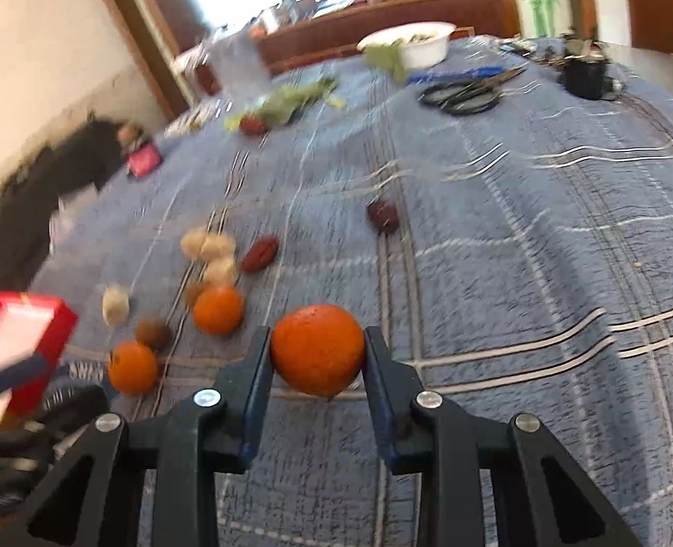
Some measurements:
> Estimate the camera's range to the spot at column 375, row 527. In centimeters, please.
10.3 cm
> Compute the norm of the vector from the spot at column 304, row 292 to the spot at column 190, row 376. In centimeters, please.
8.6 cm
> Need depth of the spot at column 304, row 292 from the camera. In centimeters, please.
19.8 cm
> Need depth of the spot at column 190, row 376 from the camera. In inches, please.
7.0 in
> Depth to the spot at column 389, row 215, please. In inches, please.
8.2 in
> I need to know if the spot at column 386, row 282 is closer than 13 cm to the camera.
No
